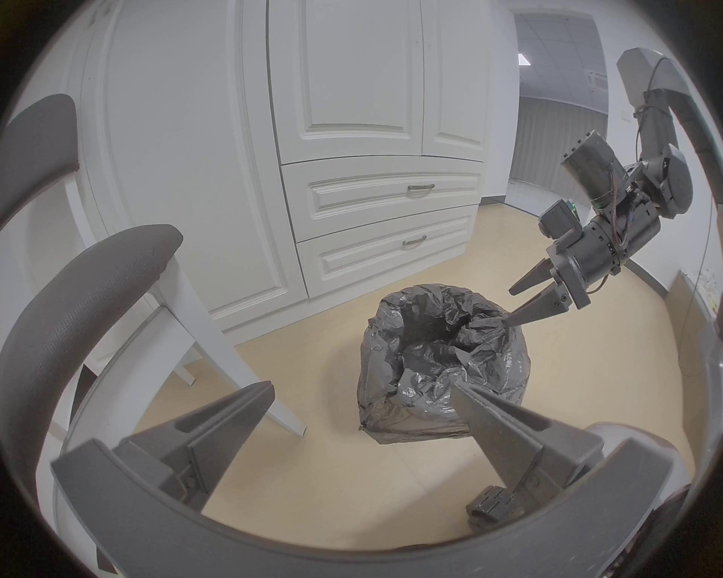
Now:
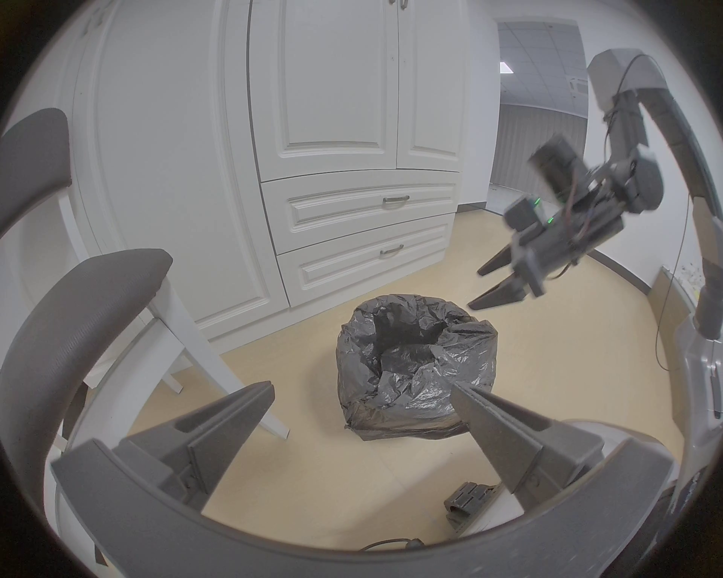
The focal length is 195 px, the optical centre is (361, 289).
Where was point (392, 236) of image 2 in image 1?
[415, 226]
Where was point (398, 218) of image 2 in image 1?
[422, 207]
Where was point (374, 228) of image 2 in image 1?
[398, 217]
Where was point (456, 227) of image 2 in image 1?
[478, 219]
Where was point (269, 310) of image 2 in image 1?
[287, 301]
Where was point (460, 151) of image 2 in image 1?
[484, 140]
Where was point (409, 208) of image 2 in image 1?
[433, 197]
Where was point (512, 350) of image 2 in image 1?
[536, 349]
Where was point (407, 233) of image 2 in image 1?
[430, 224]
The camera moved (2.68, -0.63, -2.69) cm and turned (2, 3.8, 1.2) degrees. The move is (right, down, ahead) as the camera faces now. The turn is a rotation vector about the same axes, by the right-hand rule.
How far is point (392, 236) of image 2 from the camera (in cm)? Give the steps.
Match in image 1: (415, 226)
Lens distortion: small
Corrected for the turn = (415, 226) rotated by (-2, -3.8, -1.2) degrees = (400, 233)
Disparity in x = 400 - 392 = 8 px, too small to triangulate
Depth ≈ 67.7 cm
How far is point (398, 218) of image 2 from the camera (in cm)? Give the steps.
Match in image 1: (422, 207)
Lens distortion: small
Corrected for the turn = (422, 207) rotated by (-2, -3.8, -1.2) degrees = (406, 215)
Disparity in x = 406 - 398 = 8 px, too small to triangulate
Depth ≈ 64.6 cm
